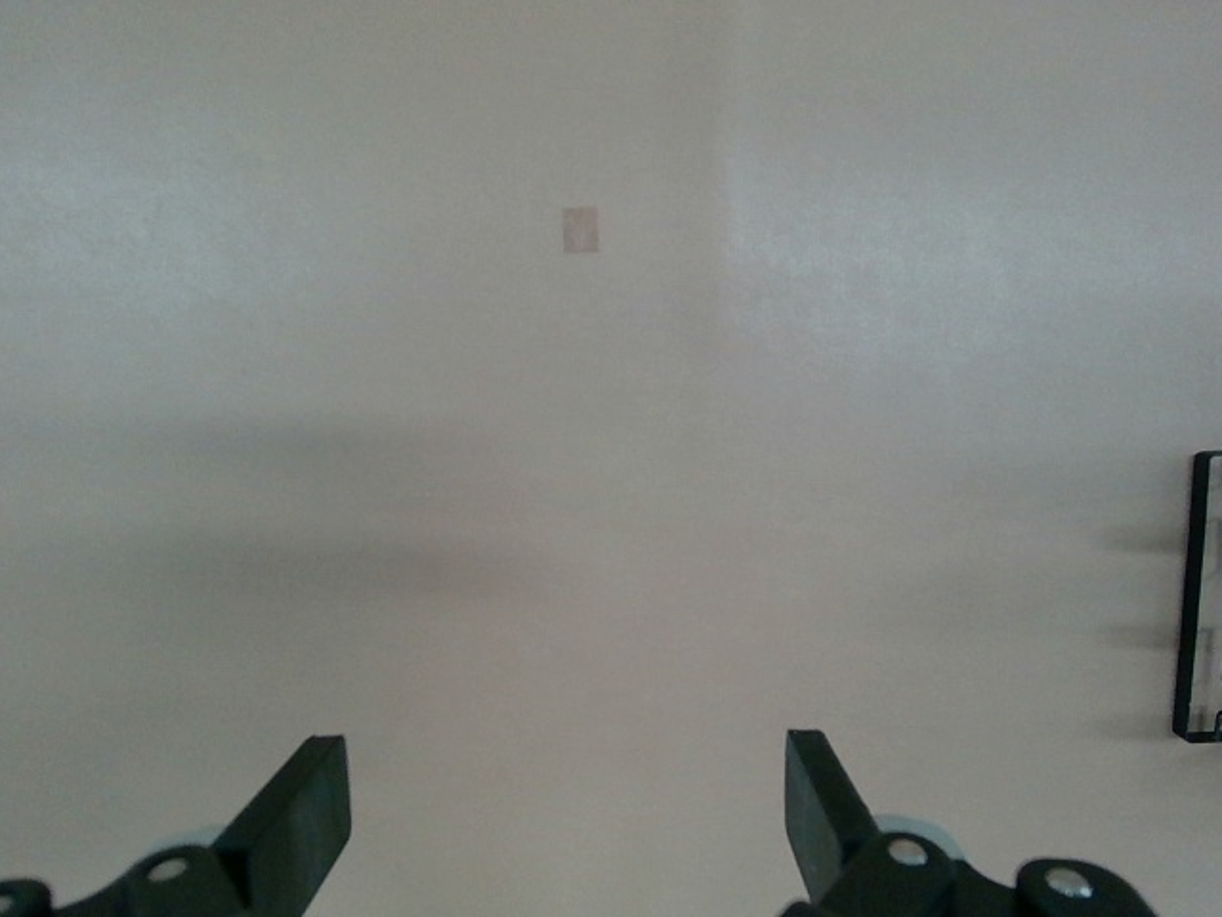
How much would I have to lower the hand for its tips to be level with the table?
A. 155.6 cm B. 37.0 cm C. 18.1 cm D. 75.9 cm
B
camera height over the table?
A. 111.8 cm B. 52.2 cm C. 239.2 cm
B
